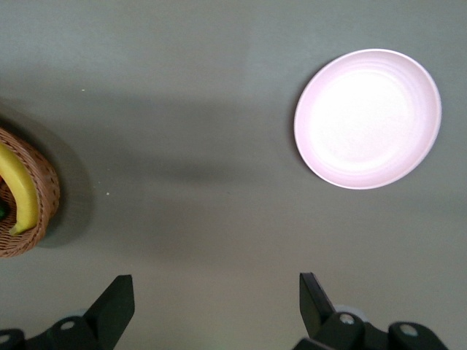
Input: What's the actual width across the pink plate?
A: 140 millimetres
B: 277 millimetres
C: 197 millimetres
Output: C
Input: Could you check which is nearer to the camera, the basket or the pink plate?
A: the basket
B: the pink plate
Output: B
